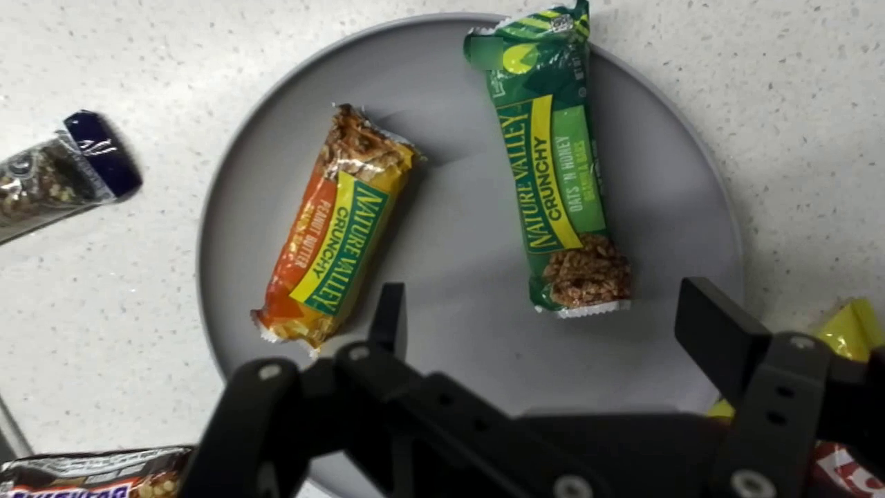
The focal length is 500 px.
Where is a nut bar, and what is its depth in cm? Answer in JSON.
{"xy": [367, 158], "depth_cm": 22.2}
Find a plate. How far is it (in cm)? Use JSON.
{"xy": [597, 364], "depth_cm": 25.9}
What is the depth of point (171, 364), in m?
0.291
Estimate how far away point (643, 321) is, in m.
0.251
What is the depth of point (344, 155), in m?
0.223
